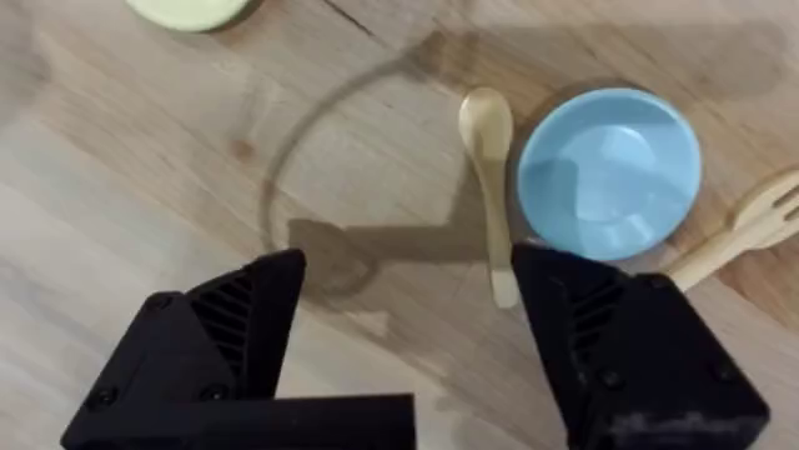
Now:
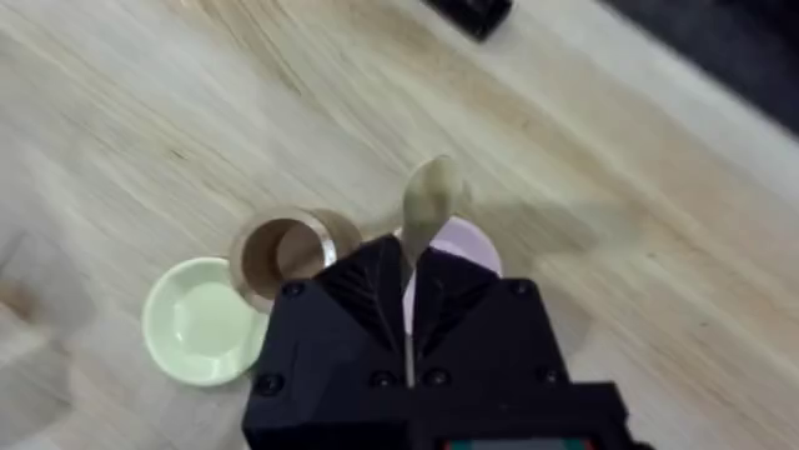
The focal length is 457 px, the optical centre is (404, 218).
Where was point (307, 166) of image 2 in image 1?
out of view
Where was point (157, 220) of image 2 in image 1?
out of view
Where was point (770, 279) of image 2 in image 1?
out of view
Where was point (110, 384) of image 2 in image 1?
[81, 47]
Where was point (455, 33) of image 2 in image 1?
out of view
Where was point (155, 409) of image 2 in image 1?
[142, 76]
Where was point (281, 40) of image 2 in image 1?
out of view
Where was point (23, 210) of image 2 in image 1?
out of view
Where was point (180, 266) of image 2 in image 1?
out of view
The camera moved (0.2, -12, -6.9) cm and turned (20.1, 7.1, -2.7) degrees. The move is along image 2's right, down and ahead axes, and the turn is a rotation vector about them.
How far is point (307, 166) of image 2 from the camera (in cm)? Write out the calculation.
In image 1: out of view, so can't triangulate
Estimated depth ≈ 30.4 cm
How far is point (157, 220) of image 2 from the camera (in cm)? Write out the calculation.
In image 1: out of view, so can't triangulate
Estimated depth ≈ 30.1 cm
